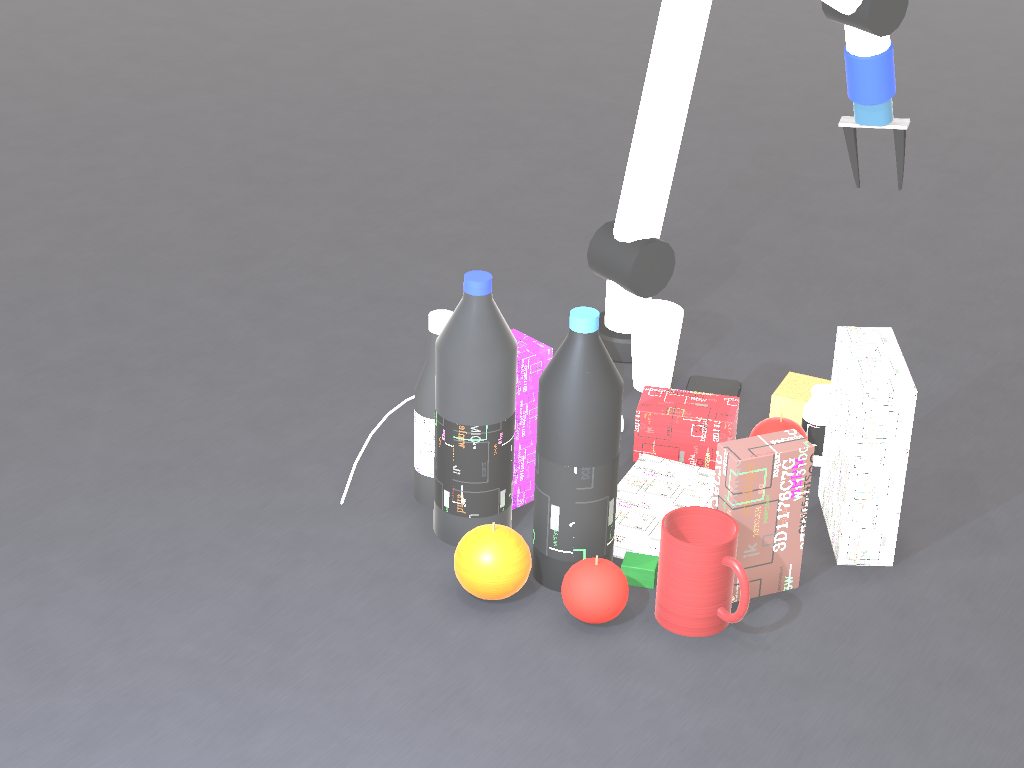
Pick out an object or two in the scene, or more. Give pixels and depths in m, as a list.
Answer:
- bottle (576, 453): 1.955 m
- mug (699, 572): 1.931 m

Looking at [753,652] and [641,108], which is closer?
[753,652]

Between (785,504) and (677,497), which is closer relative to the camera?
(785,504)

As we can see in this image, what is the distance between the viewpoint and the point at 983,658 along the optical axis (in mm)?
1948

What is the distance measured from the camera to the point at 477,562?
1.976 meters

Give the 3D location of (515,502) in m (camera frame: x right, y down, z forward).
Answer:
(0.004, 0.136, 2.181)

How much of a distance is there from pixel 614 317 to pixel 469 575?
2.102 feet

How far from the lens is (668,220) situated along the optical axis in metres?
2.980

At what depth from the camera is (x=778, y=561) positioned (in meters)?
2.026

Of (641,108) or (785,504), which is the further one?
(641,108)

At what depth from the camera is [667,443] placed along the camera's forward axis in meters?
2.270

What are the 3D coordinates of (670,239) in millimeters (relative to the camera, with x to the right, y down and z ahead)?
(243, -221, 2911)

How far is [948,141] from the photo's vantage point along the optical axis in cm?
334.4

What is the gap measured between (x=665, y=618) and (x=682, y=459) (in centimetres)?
34.1

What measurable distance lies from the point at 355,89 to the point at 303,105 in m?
0.130

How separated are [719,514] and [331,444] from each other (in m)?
0.550

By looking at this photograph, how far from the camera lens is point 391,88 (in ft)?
11.534

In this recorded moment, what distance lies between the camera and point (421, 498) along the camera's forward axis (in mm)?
2186
